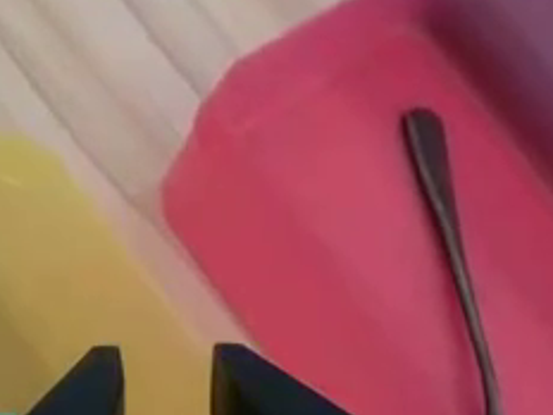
* **the dark fork @ (463, 287) distance from viewpoint:** 33 centimetres
* **depth to the spot at (382, 122):** 35 centimetres
* **distant one of the spot at (13, 125), the spot at (373, 206):** the spot at (373, 206)
* **Distance (the spot at (208, 120), the dark fork @ (463, 287)):** 14 centimetres
* **distance the spot at (547, 368) to the spot at (382, 122):** 12 centimetres
